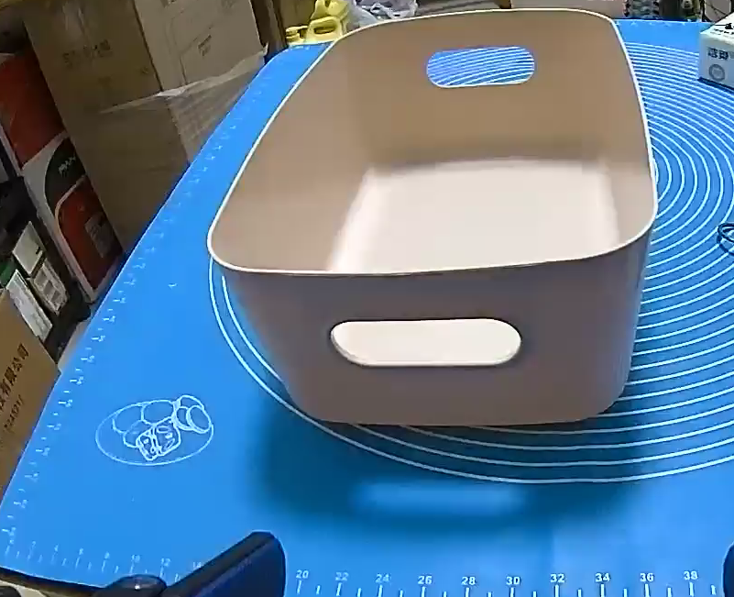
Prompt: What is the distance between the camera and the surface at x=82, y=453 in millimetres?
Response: 401 mm or so.

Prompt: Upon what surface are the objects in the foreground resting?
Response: They are resting on a blue mat marked with white concentric circles and ruler graduations.

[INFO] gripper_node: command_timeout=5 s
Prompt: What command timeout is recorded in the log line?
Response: The recorded command timeout is 5 s.

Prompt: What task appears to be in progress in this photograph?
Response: A gripper appears to be positioned to handle an open container, although the exact task is not clear.

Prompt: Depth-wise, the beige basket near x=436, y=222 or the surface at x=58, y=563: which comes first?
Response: Looks like the surface at x=58, y=563.

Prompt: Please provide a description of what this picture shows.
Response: An empty beige plastic basket with handle cut-outs stands on a blue mat printed with white circles and a ruler scale, with cardboard boxes to the left and parts of a dark gripper at the lower edge.

